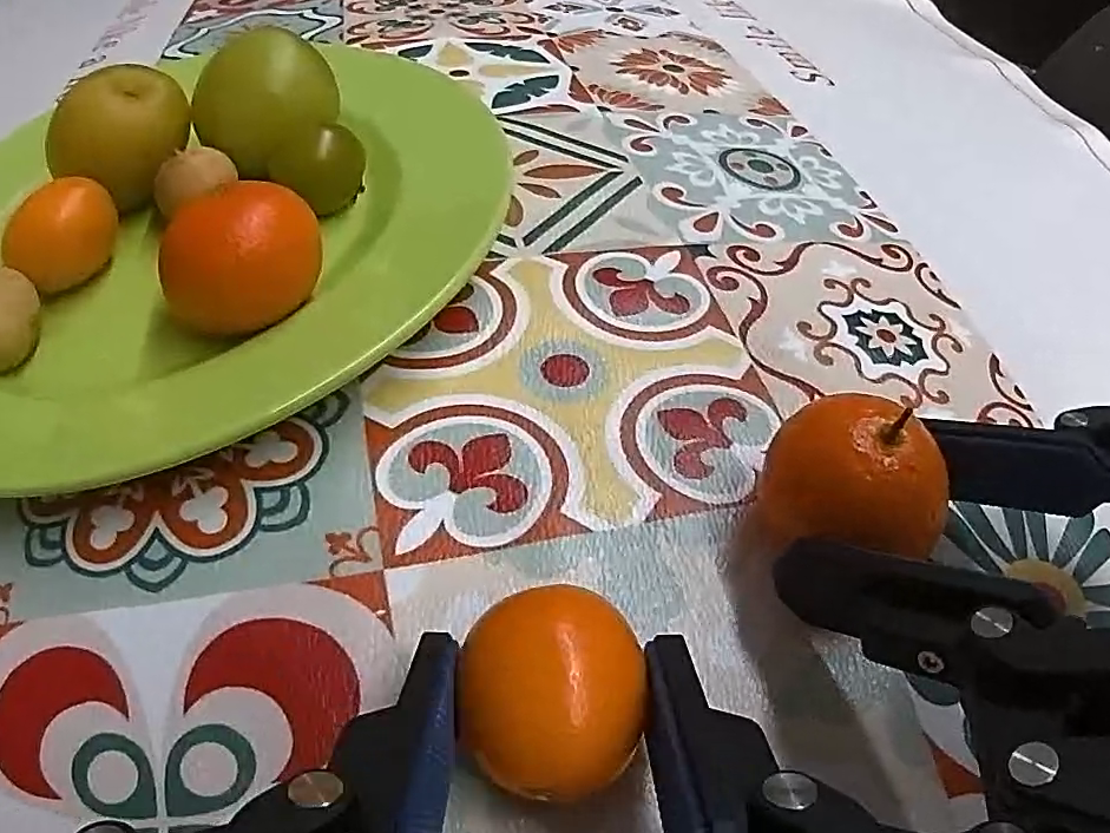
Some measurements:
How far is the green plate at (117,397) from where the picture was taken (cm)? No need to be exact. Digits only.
15
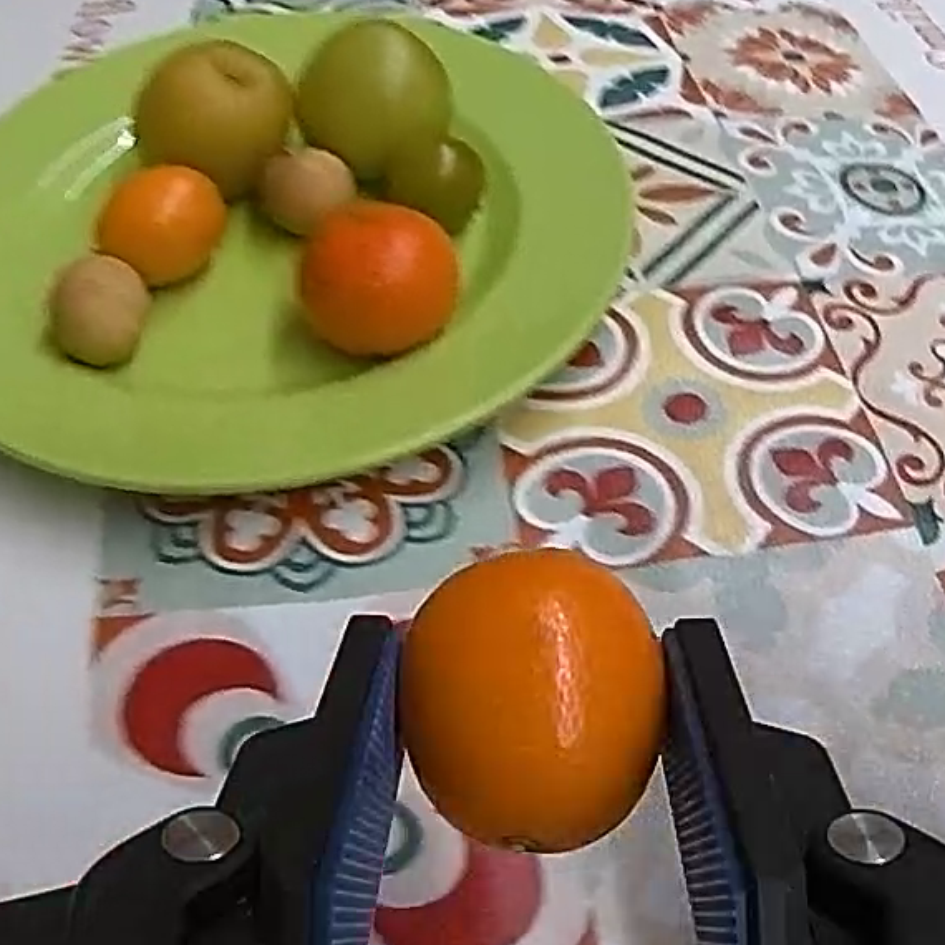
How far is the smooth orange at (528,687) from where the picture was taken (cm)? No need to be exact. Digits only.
10
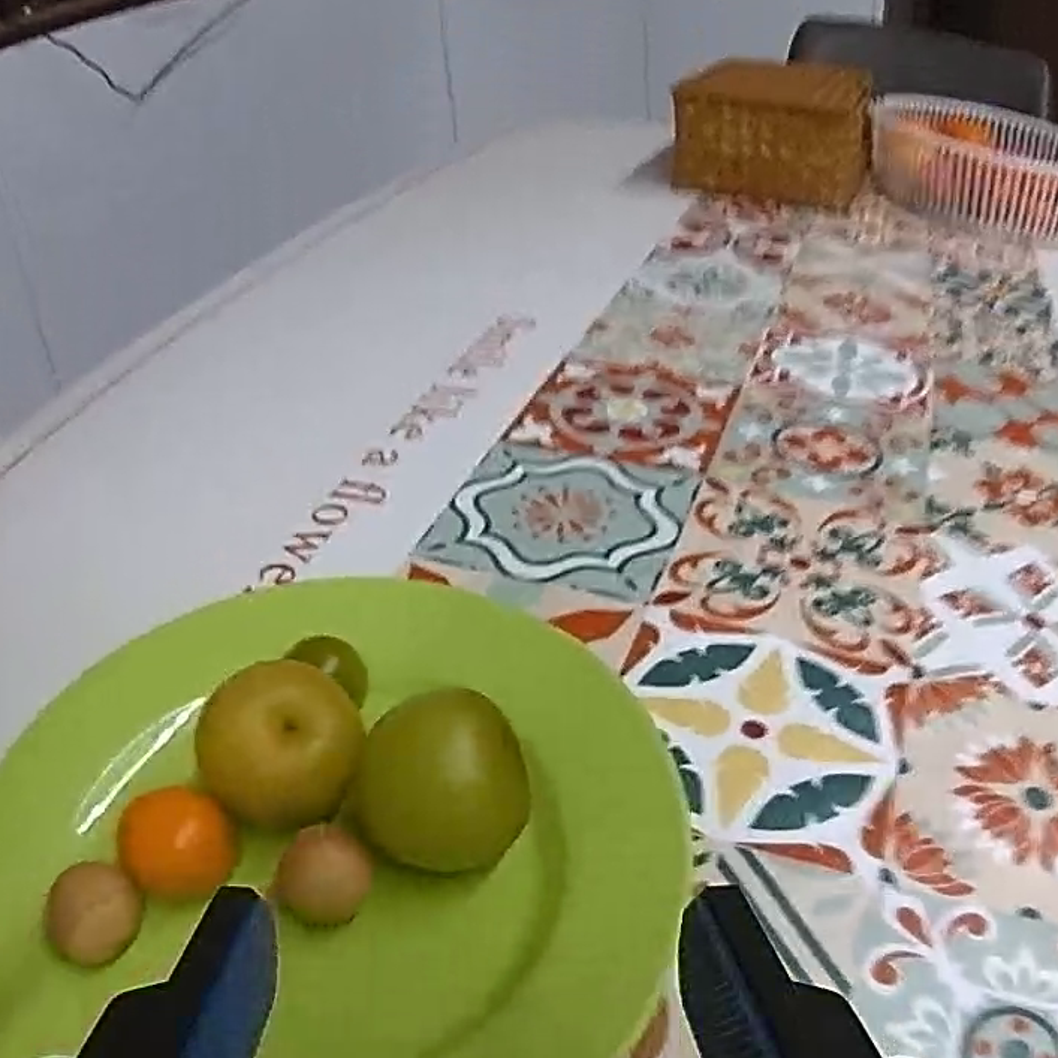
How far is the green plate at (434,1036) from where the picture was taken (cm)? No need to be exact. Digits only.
22
